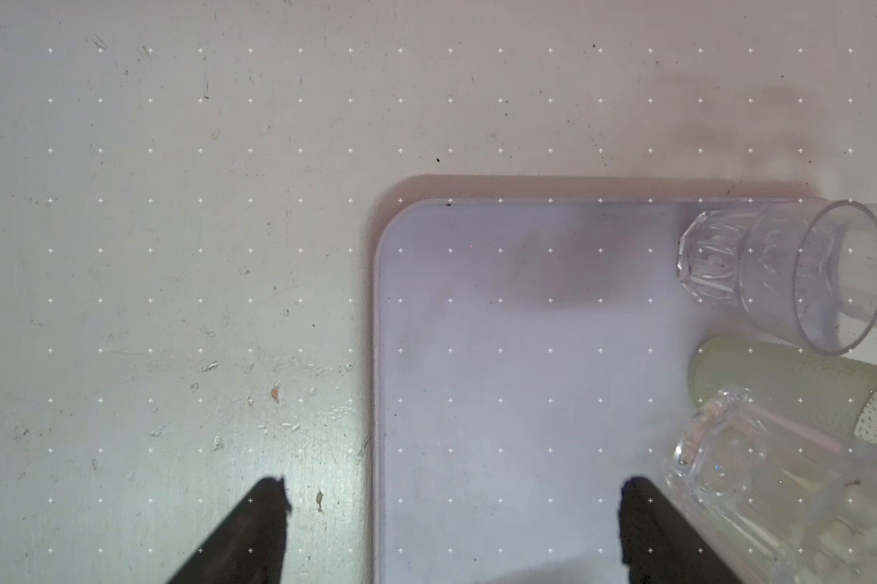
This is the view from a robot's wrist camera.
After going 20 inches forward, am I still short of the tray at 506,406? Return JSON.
{"estimate": false}
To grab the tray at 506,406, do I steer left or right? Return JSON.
{"estimate": "right"}
